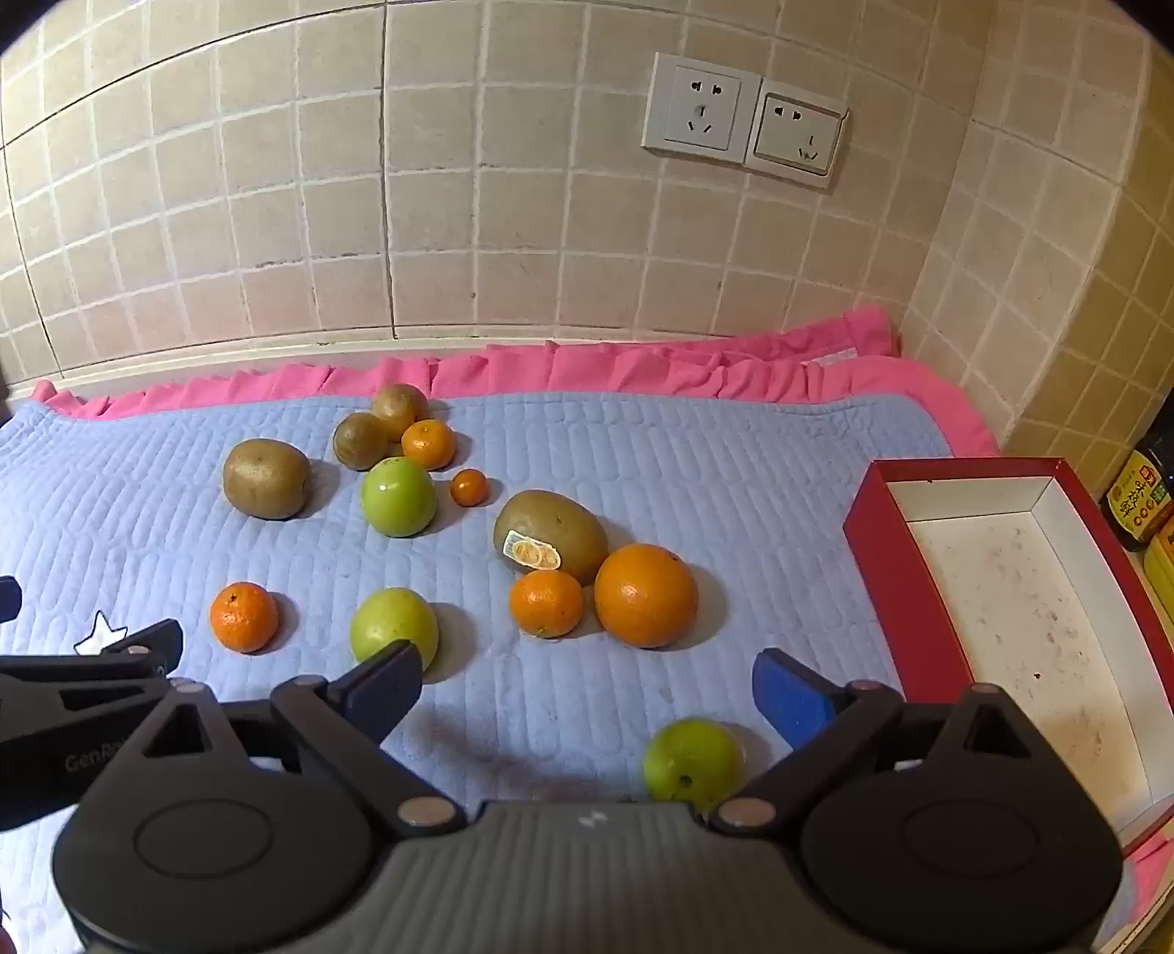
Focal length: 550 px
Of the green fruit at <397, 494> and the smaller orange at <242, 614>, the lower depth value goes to the smaller orange.
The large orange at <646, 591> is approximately 6 centimeters in width.
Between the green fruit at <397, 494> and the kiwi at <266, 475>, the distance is 10 centimeters.
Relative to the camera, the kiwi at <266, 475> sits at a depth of 32 centimeters.
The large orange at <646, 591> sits 29 centimeters from the camera.
